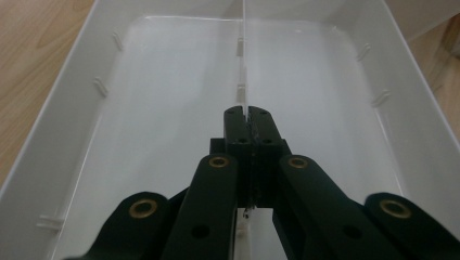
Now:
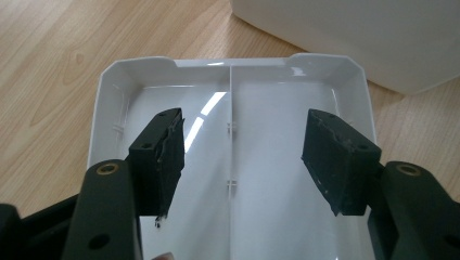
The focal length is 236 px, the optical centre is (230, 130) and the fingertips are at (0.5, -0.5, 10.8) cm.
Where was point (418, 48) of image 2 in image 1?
out of view
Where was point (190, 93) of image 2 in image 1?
[191, 28]
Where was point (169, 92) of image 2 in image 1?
[169, 25]
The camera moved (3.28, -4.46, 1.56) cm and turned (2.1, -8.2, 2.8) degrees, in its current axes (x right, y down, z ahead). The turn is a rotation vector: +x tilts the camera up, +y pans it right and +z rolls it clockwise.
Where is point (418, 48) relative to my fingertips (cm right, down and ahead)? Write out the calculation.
Same point in image 1: out of view, so can't triangulate
Estimated depth ≈ 12.7 cm
Right of the camera = (x − centre x) × depth ÷ focal length = (418 − 230) × 12.7 ÷ 236 = 10.1 cm
Down from the camera = (y − centre y) × depth ÷ focal length = (48 − 130) × 12.7 ÷ 236 = -4.4 cm
Offset = (right, down, depth) − fingertips = (10.1, -4.4, 12.7) − (0.5, -0.5, 10.8) = (9.6, -3.9, 1.9) cm
Between the fingers? no
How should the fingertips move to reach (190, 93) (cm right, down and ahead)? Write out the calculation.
Same point in image 1: (191, 28)
Lens distortion: small
Corrected for the turn = (191, 28) rotated by (-2.1, 8.2, -2.8) degrees = (221, 41)
Shift in y = 41 − 93 = -52 px
Pixels from centre = 41 − 130 = -89 px
Depth = (focal length × move down − pixels from centre × move ahead) ÷ shift = (236 × (-4.46) − (-89) × 1.56) ÷ (-52) = (-1052.56 − (-138.84)) ÷ (-52) = -913.72 ÷ (-52) = 17.6 cm
Right of the camera = (x − centre x) × depth ÷ focal length = (190 − 230) × 17.6 ÷ 236 = -3.0 cm
Down from the camera = (y − centre y) × depth ÷ focal length = (93 − 130) × 17.6 ÷ 236 = -2.8 cm
Offset = (right, down, depth) − fingertips = (-3.0, -2.8, 17.6) − (0.5, -0.5, 10.8) = (-3.5, -2.3, 6.8) cm
Between the fingers? no
